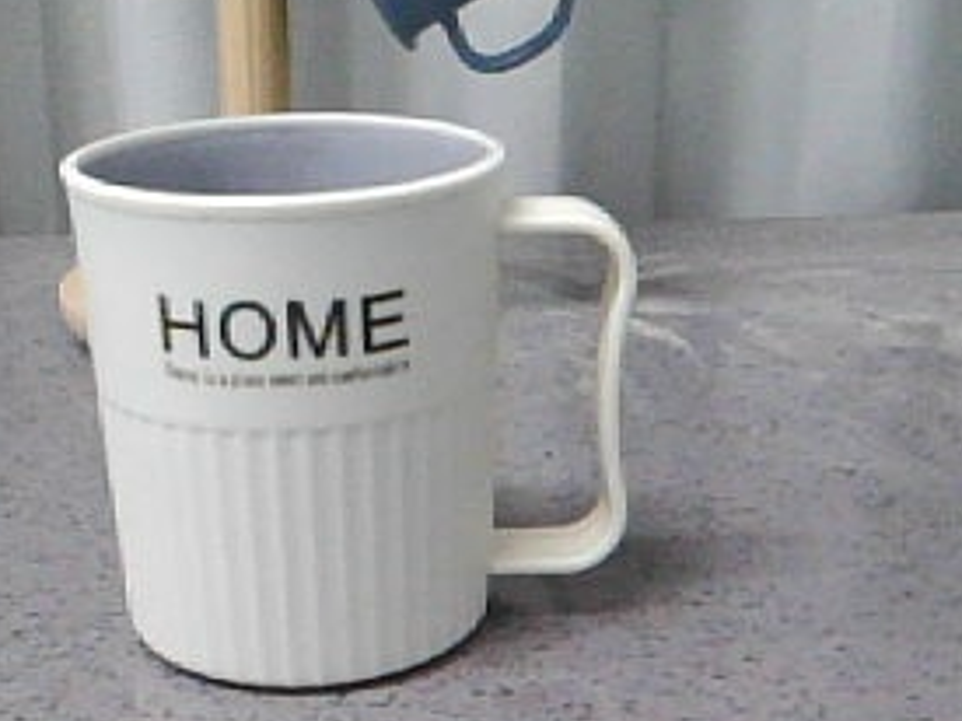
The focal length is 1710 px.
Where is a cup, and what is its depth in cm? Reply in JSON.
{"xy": [295, 271], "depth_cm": 28.8}
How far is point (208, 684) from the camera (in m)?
0.337
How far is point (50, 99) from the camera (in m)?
0.666
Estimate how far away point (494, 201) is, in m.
0.309
